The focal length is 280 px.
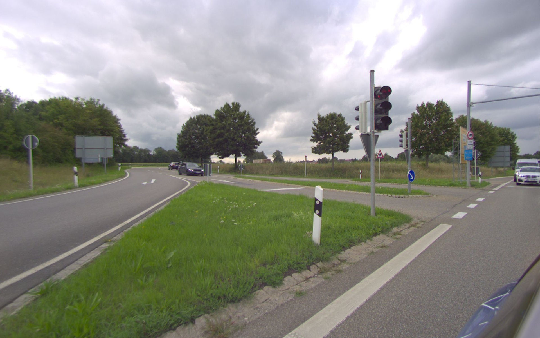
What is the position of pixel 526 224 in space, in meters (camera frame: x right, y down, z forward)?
(6.63, 1.44, 7.11)

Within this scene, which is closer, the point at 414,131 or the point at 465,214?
the point at 465,214

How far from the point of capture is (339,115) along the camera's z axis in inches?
1540

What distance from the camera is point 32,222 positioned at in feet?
22.0

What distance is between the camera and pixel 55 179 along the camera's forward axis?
21272mm

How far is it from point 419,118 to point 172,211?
45.4 meters

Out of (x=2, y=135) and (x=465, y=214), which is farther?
(x=2, y=135)

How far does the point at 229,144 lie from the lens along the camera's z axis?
42080mm

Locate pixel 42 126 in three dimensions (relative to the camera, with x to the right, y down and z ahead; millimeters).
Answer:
(-23236, -3883, 29003)

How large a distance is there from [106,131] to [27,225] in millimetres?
52343

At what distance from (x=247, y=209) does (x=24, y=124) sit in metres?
27.3

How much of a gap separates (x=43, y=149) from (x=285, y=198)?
90.2ft

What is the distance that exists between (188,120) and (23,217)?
179 feet

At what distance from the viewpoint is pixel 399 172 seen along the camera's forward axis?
1561 inches

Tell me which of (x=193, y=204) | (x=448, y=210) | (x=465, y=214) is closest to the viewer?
(x=193, y=204)

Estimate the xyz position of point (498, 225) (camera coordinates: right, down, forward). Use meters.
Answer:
(5.75, 1.42, 6.93)

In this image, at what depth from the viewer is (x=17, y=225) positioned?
253 inches

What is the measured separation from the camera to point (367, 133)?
24.9ft

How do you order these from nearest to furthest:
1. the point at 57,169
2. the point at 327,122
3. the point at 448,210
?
the point at 448,210
the point at 57,169
the point at 327,122

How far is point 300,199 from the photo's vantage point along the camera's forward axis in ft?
30.9

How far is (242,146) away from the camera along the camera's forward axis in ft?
144

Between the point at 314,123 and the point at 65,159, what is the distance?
31.8 m

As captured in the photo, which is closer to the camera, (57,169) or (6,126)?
(6,126)
